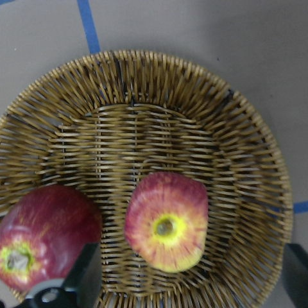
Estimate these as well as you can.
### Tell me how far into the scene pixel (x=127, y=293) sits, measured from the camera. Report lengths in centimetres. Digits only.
29.5

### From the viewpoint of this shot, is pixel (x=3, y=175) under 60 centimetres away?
yes

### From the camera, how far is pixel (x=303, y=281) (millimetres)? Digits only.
116

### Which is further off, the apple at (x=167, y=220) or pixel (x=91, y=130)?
pixel (x=91, y=130)

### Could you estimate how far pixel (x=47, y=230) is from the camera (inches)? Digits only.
9.0

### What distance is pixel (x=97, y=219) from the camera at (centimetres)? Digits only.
26.7

